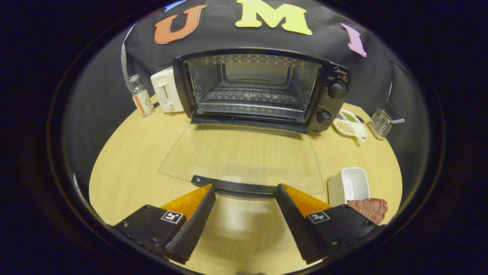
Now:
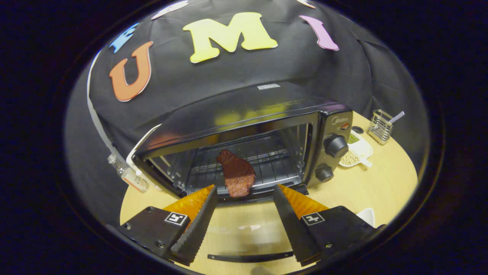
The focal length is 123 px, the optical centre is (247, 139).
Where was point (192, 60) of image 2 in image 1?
[236, 24]
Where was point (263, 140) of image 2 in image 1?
[277, 90]
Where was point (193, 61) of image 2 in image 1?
[237, 25]
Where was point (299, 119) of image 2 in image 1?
[311, 59]
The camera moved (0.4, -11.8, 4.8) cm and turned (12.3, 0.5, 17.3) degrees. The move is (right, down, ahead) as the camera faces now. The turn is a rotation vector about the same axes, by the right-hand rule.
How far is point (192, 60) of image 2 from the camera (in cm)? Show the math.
In image 1: (236, 24)
Lens distortion: too large to triangulate
Estimated depth ≈ 33.4 cm
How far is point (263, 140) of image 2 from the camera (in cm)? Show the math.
In image 1: (277, 90)
Lens distortion: too large to triangulate
Estimated depth ≈ 32.4 cm
